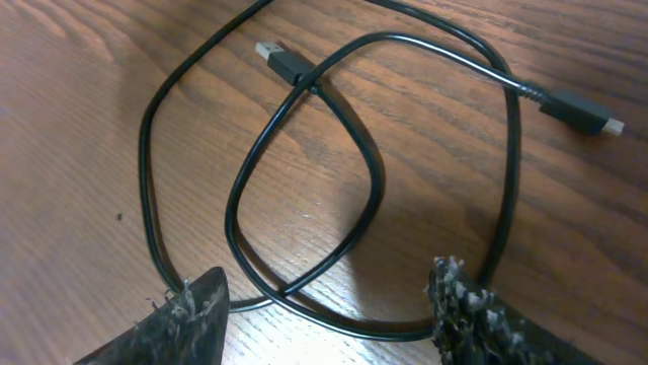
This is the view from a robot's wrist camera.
- How much more must the gripper move forward for its fingers to be level with the wood grain? I need it in m. Number only.
= 0.177
- Please state the horizontal and vertical adjustment that aligns the gripper's axis with the small plug located at (287, 62). I need it in m.
= left by 0.018, up by 0.057
- Tell me the sideways distance I'd have to cover to line up with the wood grain. I need it in m.
= left by 0.165
- How far into the scene is the small plug located at (287, 62), counting from the camera? I need it in m. Number only.
= 0.165
- Is moving up or moving down in the wrist cam view what aims the gripper at the wood grain?
= up
